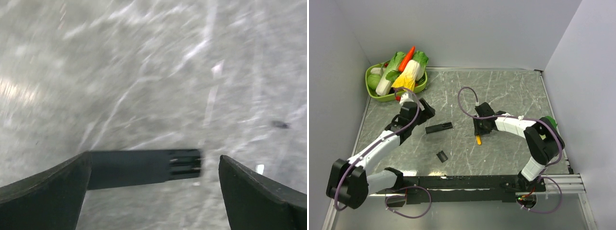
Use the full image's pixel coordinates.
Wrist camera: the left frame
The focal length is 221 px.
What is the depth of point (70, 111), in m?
0.212
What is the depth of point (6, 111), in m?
0.186
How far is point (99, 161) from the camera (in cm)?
21.7
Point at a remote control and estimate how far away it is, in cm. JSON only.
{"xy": [142, 168], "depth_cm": 24.2}
